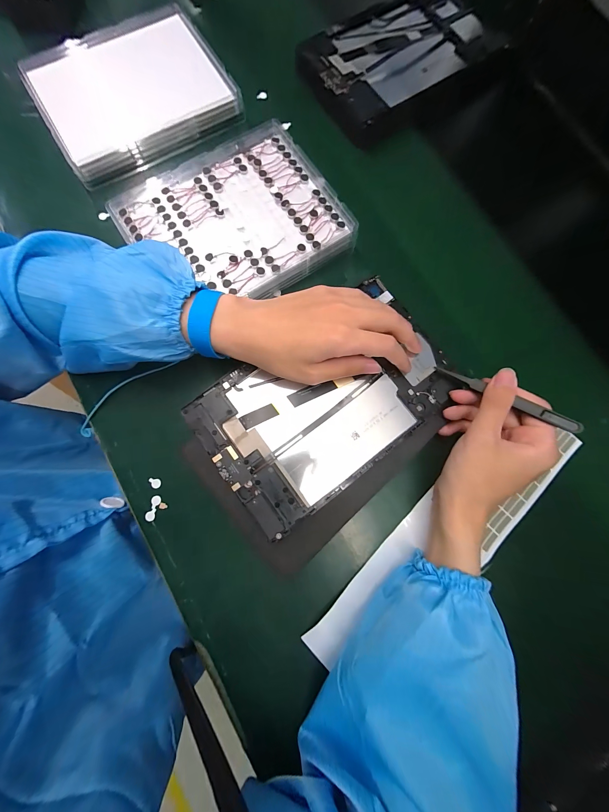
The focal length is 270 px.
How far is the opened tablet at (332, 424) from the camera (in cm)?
26.0
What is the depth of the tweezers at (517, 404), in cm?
23.3
